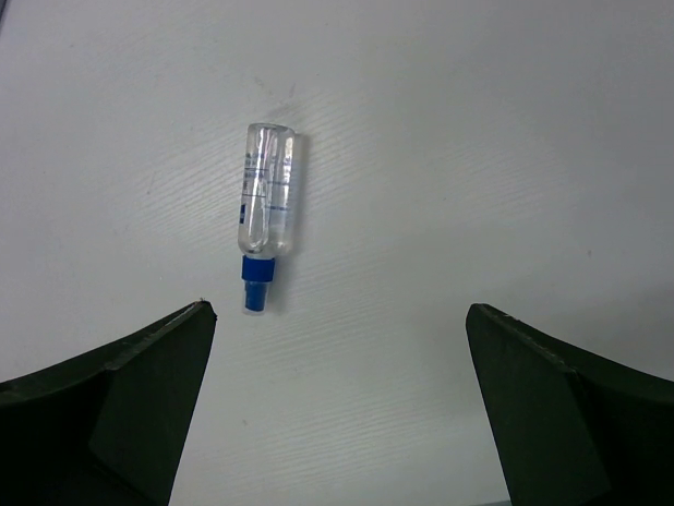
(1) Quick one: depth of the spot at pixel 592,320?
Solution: The spot at pixel 592,320 sits about 10.3 inches away.
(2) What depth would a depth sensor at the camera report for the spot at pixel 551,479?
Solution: Depth: 3.5 inches.
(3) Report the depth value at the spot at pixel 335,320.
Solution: The depth is 12.1 inches.
